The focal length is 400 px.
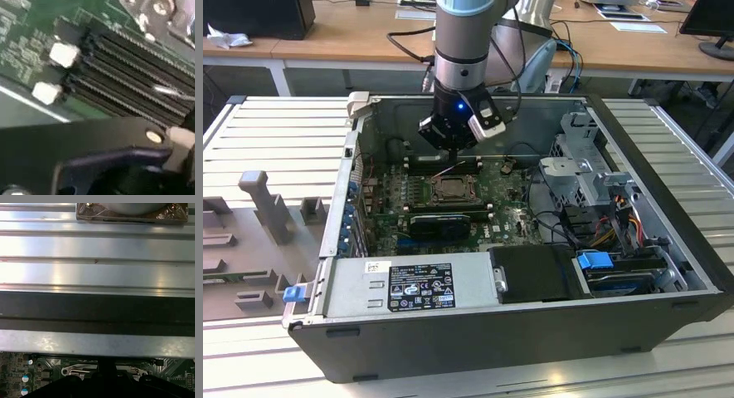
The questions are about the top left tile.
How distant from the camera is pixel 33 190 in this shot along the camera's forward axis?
0.076 metres

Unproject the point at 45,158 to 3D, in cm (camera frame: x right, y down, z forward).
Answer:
(-1.0, 1.3, 8.6)

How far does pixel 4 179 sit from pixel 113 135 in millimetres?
34

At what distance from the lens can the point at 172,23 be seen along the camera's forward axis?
0.533 ft

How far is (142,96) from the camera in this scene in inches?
7.35

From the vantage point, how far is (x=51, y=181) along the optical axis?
0.080 m

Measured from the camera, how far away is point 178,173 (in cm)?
10.9

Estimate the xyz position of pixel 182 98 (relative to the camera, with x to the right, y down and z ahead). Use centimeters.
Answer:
(3.9, 0.0, 18.3)

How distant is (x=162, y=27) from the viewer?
16.7 centimetres

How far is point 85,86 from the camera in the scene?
0.617ft

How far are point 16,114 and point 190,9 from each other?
0.088m

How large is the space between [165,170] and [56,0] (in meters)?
0.096

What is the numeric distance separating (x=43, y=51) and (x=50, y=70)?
0.019 metres

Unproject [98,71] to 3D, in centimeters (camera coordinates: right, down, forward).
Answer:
(0.1, -1.1, 18.3)

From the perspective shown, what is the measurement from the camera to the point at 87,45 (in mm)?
167

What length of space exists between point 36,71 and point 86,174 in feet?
0.355

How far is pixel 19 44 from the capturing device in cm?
19.0

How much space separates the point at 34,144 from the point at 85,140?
0.013m

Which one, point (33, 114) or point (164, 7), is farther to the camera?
point (33, 114)
